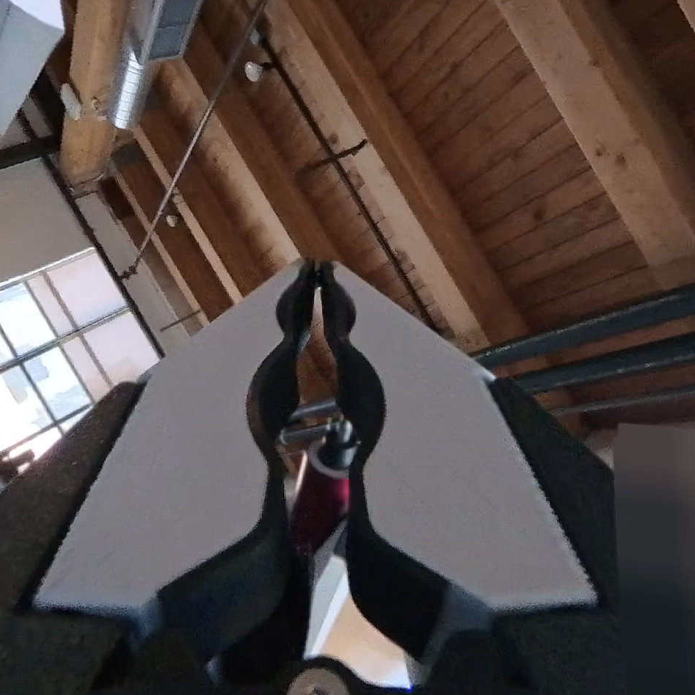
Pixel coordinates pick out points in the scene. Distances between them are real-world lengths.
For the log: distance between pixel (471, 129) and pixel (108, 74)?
10.6 ft.
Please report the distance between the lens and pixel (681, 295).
6.9 ft.
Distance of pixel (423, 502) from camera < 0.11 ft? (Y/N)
N.
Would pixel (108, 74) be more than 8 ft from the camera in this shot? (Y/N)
Y.
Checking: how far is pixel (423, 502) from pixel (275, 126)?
14.9 ft.
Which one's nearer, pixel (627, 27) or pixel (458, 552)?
Pixel (458, 552).
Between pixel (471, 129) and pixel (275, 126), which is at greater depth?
Pixel (275, 126).
